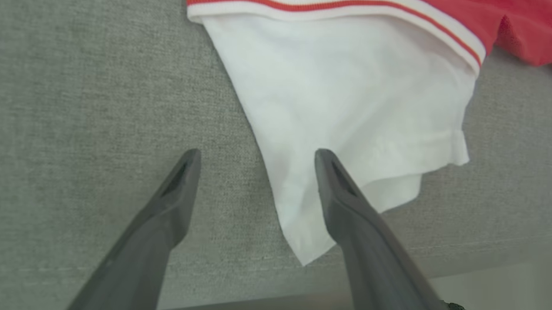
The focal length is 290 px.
Query: What's the distance from my viewpoint to pixel (55,306) in centimeters?
Result: 10.4
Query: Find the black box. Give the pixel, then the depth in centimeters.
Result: Not in this picture
Query: Is pixel (422,223) nearer the camera than the white sleeve at (350,94), or is it the reverse?
Result: white sleeve at (350,94)
